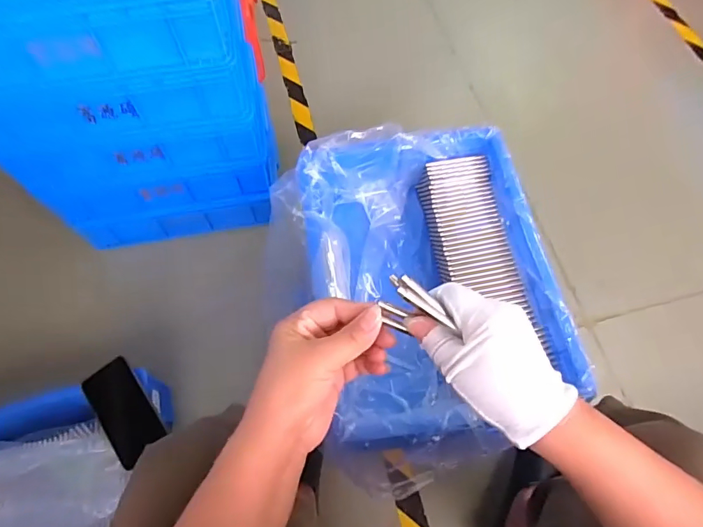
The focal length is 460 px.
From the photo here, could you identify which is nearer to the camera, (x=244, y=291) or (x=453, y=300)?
(x=453, y=300)

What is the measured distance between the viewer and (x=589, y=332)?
86.8cm

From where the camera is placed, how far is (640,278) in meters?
1.002

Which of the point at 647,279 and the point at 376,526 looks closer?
the point at 376,526

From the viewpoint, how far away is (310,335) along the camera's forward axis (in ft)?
1.133

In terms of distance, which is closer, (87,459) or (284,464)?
(284,464)

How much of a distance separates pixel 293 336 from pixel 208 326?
656 millimetres

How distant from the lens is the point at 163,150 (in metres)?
0.746

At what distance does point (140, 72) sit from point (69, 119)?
5.72 inches

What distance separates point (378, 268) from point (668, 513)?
1.544 feet

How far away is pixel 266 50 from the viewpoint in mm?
1182

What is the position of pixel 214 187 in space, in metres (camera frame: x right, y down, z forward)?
(-0.251, -0.140, 0.843)

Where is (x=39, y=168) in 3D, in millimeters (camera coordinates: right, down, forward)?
(-485, -147, 715)

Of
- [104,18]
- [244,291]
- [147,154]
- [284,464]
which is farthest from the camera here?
[244,291]

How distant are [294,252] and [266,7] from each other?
928mm

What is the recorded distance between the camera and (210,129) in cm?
72.2

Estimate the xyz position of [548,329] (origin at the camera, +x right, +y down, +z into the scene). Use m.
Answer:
(0.252, 0.084, 0.588)

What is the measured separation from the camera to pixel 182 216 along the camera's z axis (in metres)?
0.901

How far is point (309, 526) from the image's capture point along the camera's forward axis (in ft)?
1.340

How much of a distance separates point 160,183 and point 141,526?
2.010 ft

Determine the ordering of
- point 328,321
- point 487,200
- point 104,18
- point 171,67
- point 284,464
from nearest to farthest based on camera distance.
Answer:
point 284,464 → point 328,321 → point 104,18 → point 171,67 → point 487,200

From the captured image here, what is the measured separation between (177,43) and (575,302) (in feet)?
2.645

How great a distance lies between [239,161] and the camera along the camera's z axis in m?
0.797
